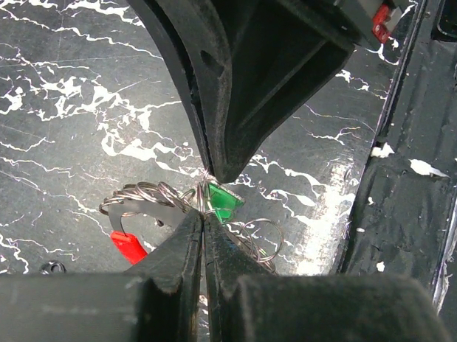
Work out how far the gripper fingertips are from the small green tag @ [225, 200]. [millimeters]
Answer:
About 23 millimeters.
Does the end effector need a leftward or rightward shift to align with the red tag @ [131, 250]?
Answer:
Left.
